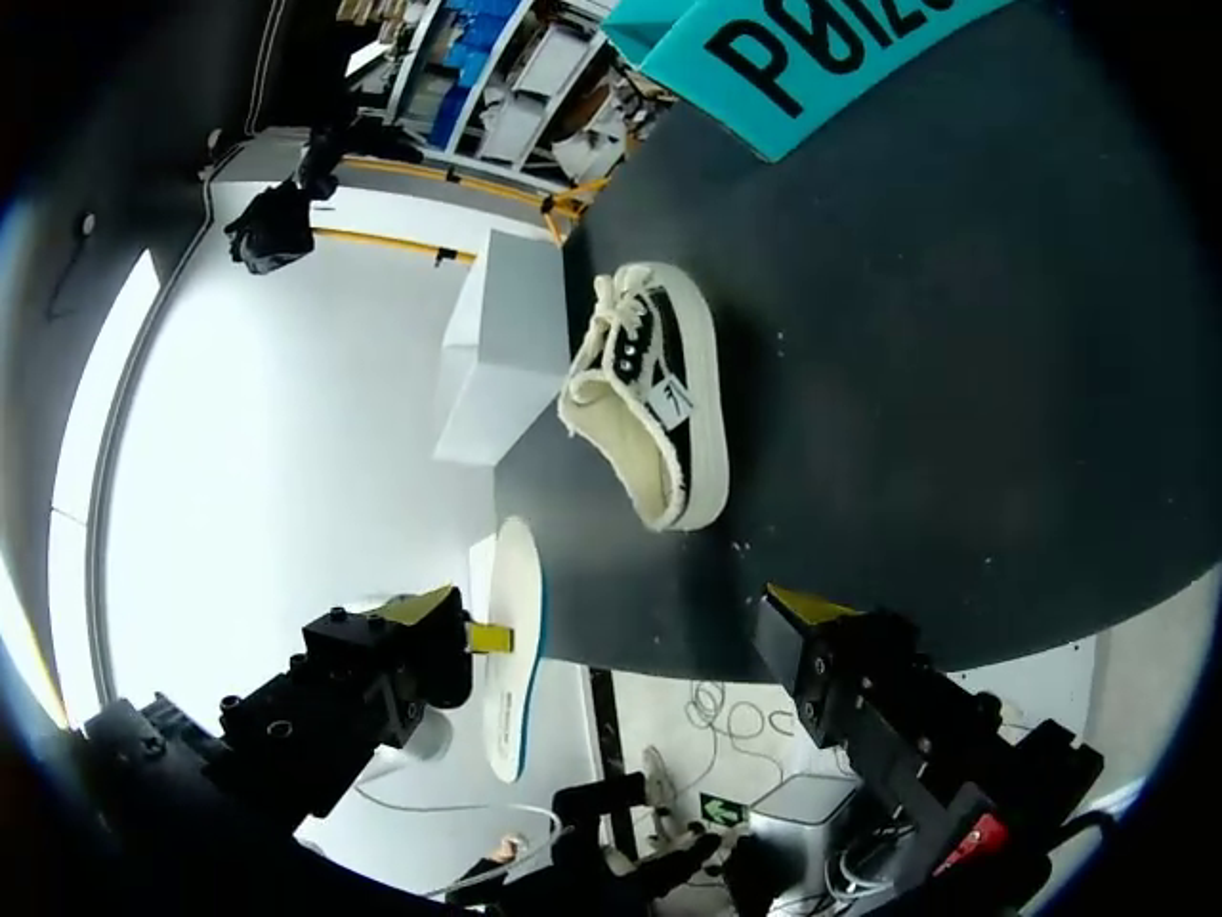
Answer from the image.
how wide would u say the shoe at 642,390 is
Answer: 13.7 centimetres
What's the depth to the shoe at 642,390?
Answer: 29.1 centimetres
